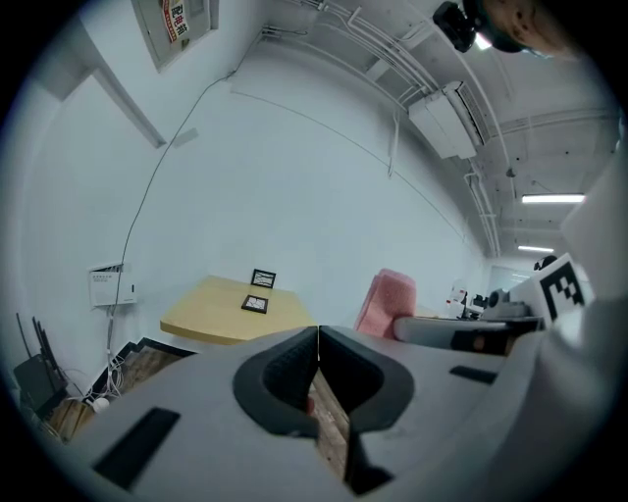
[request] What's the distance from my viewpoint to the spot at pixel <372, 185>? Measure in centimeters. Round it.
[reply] Around 123 centimeters
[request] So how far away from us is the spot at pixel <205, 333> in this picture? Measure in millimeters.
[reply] Around 342 millimeters
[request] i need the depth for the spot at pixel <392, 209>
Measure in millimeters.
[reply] Around 1341 millimeters
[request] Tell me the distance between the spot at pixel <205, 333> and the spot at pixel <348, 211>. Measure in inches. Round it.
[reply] Around 46 inches
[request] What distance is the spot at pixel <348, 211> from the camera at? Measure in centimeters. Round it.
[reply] Around 116 centimeters
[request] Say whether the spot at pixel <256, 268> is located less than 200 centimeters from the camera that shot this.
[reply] Yes
